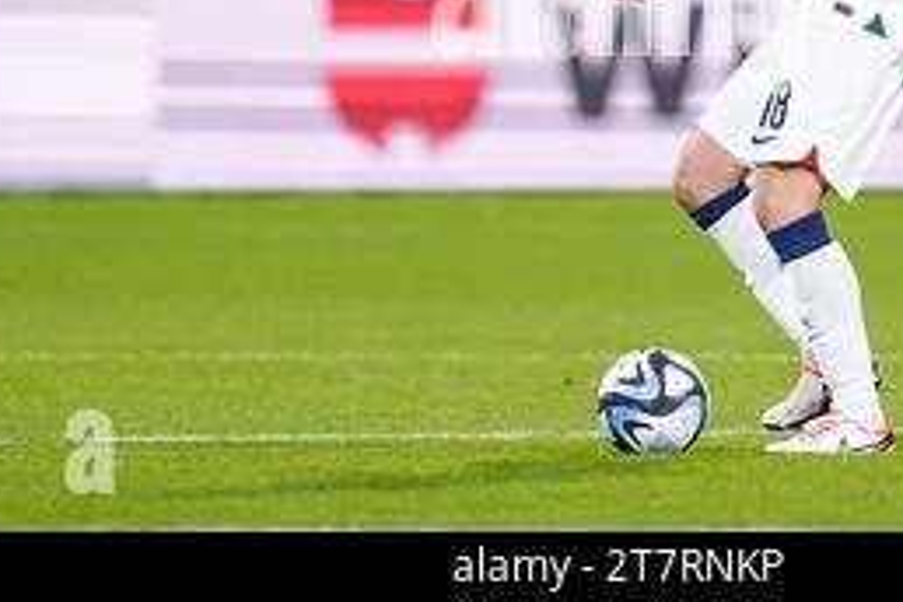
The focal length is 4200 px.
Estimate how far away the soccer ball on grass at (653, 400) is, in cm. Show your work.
Endpoints: (597, 401), (710, 401)
Real span: about 28.6 cm
Span in pixels = 710 - 597 = 113 px
Distance from the camera = focal length * real span / span in pixels = 4200 * 28.6 / 113 = 1063.0 cm
